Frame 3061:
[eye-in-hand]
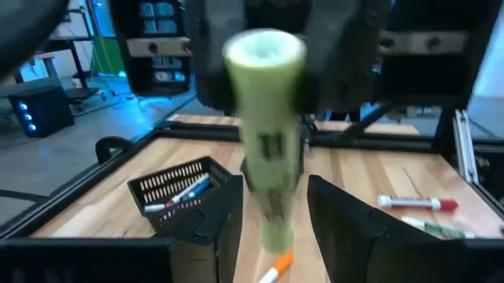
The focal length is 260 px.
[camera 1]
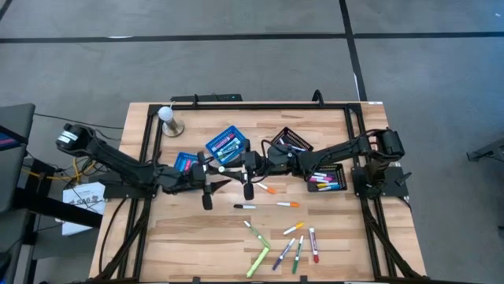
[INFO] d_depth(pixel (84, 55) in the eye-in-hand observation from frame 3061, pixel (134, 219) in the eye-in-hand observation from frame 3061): 395.2 cm
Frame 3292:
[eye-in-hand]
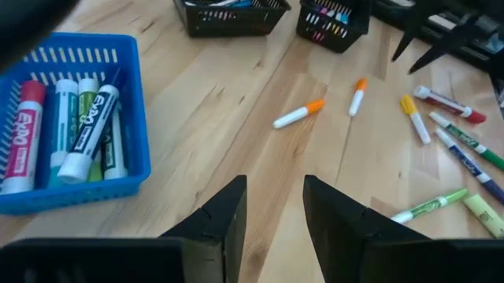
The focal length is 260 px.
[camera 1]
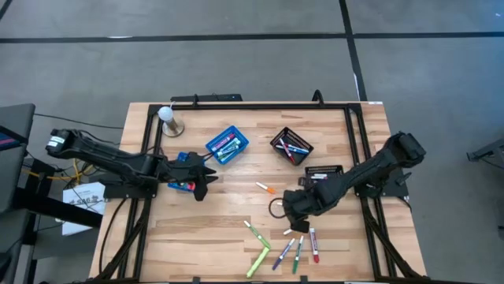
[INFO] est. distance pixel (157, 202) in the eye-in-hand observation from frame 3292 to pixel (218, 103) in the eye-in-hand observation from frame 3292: 13.1 cm
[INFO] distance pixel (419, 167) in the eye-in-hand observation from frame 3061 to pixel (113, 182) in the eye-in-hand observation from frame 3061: 64.2 cm
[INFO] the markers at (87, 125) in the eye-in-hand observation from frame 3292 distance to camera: 20.2 cm
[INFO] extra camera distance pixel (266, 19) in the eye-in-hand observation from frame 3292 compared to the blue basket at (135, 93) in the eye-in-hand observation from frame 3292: 14.8 cm
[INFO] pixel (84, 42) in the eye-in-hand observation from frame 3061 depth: 432.5 cm
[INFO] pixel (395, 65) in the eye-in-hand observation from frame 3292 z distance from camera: 45.8 cm
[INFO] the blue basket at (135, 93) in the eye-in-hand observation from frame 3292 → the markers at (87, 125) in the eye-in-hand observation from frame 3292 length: 4.5 cm
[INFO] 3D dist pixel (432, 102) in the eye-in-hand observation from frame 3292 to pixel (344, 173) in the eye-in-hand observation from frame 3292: 24.5 cm
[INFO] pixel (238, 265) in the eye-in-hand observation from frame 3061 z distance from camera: 33.4 cm
